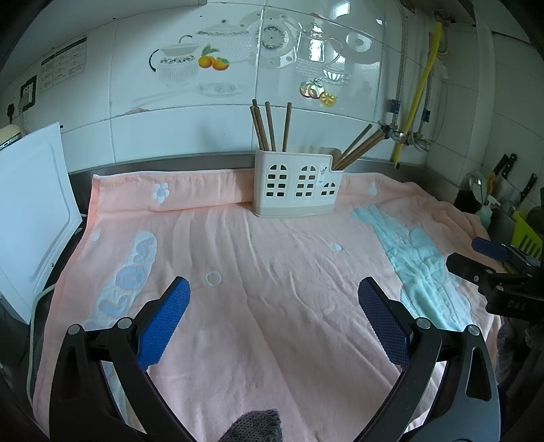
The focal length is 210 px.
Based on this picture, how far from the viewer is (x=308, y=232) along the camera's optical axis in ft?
1.357

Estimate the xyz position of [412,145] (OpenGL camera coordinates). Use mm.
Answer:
(452, 245, -545)

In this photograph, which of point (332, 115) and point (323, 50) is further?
point (332, 115)

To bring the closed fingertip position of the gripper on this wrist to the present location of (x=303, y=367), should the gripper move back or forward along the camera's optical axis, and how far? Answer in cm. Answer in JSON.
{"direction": "forward", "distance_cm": 6.1}

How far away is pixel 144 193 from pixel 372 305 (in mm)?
459

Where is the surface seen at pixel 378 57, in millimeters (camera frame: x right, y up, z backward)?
(282, 436, -383)

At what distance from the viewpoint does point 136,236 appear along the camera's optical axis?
1.132ft

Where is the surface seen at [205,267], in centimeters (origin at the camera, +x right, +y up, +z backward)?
(-10.6, -7.3, -30.8)

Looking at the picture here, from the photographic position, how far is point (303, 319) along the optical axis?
24.7cm

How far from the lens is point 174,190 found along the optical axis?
1.361 ft

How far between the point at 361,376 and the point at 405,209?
50.8cm

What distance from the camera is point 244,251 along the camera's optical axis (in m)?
0.348

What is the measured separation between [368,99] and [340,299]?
495 mm

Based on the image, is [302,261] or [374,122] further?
[374,122]

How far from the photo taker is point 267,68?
36.1 centimetres

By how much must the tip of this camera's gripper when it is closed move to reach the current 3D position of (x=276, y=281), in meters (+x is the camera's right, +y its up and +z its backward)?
(0.005, -0.055, -0.170)

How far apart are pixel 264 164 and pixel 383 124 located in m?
0.392

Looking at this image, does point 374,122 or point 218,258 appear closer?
point 218,258

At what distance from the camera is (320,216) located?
1.544 ft

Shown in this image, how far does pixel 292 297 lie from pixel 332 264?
0.100m

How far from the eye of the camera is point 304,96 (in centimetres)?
41.8

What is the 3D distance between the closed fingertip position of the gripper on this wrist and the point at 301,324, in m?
0.152

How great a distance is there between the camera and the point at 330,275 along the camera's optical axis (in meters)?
0.319

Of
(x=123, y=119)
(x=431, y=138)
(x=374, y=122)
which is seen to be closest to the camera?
(x=123, y=119)

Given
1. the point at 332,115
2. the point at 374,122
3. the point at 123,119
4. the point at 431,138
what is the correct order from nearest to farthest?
1. the point at 123,119
2. the point at 332,115
3. the point at 374,122
4. the point at 431,138

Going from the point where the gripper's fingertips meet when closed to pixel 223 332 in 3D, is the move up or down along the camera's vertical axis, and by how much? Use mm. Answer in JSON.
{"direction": "down", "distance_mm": 100}

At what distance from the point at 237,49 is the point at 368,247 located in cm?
48.8
